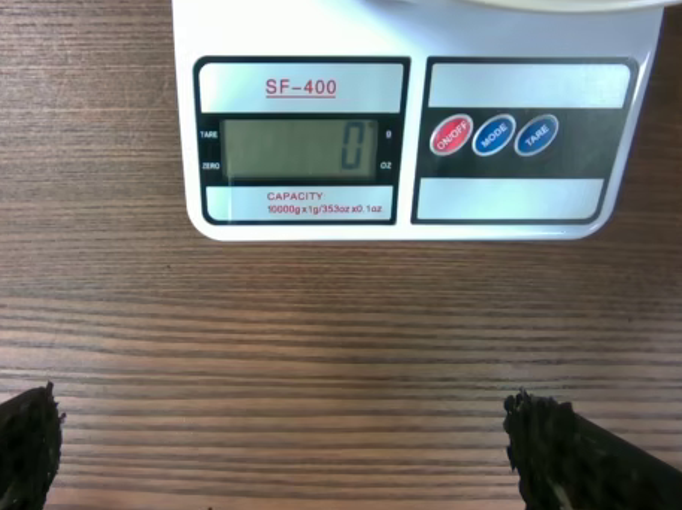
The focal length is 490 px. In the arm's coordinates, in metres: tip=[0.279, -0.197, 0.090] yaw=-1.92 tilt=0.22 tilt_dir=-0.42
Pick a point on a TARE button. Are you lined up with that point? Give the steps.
TARE button: at (537, 134)
Where the gripper would land: (288, 273)
Gap right in the picture: about 0.083 m
Gap up in the picture: about 0.056 m
Picture right, in the arm's axes = (cos(yaw), sin(yaw)) = (cos(-1.92), sin(-1.92)) = (-0.342, -0.940)
Picture up, in the arm's axes = (-sin(yaw), cos(yaw)) = (0.940, -0.342)
Move = gap right * picture right + gap up * picture up = 0.083 * (-0.342, -0.940) + 0.056 * (0.940, -0.342) = (0.024, -0.097) m
Goal = tip + move = (0.279, -0.197) + (0.024, -0.097) = (0.303, -0.294) m
Distance to move = sqrt(0.024^2 + (-0.097)^2) = 0.100 m
Lined up (within 0.02 m)? 0.100 >= 0.02, so no
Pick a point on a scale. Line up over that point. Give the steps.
Scale: at (424, 120)
Where the gripper would land: (288, 273)
Gap right in the picture: about 0.044 m
Gap up in the picture: about 0.060 m
Picture right, in the arm's axes = (cos(yaw), sin(yaw)) = (cos(-1.92), sin(-1.92)) = (-0.342, -0.940)
Picture up, in the arm's axes = (-sin(yaw), cos(yaw)) = (0.940, -0.342)
Move = gap right * picture right + gap up * picture up = 0.044 * (-0.342, -0.940) + 0.060 * (0.940, -0.342) = (0.041, -0.062) m
Goal = tip + move = (0.279, -0.197) + (0.041, -0.062) = (0.320, -0.259) m
Distance to move = sqrt(0.041^2 + (-0.062)^2) = 0.074 m
Lined up before the move (within 0.02 m)? 0.074 >= 0.02, so no
